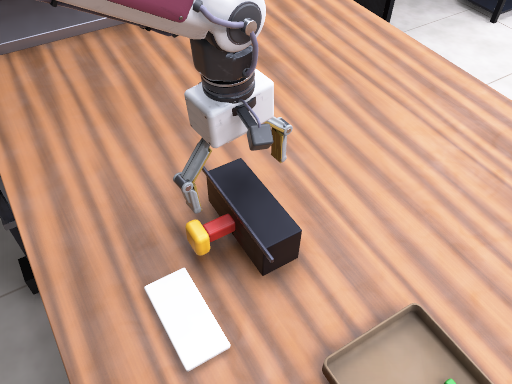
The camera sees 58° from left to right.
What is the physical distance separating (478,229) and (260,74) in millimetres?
402

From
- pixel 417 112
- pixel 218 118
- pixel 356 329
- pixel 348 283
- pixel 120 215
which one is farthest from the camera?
pixel 417 112

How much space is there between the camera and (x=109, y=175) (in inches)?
29.52

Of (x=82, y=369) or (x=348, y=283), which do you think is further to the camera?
(x=348, y=283)

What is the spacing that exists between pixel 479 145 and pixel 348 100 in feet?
0.819

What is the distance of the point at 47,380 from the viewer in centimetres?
131.1

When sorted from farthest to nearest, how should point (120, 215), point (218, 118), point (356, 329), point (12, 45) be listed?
1. point (12, 45)
2. point (120, 215)
3. point (356, 329)
4. point (218, 118)

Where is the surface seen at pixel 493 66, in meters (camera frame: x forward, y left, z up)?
(2.436, -1.258, 0.665)

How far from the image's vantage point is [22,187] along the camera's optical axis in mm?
729

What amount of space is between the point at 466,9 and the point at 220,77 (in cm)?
290.0

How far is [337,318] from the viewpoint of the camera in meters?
0.587

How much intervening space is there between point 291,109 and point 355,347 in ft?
1.548

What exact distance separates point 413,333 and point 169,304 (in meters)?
0.309

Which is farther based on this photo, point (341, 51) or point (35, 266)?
point (341, 51)

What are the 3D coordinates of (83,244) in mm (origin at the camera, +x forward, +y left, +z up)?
(658, 247, -75)

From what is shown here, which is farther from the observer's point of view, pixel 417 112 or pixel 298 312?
pixel 417 112

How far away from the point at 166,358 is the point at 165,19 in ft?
1.246

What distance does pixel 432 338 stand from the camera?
567 millimetres

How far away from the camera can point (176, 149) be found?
2.605 feet

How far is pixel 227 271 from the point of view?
631mm

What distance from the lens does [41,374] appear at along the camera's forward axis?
132.2cm

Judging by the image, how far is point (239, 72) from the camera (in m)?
0.500

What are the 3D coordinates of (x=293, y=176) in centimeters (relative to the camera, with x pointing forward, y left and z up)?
(75.5, -6.2, 2.5)
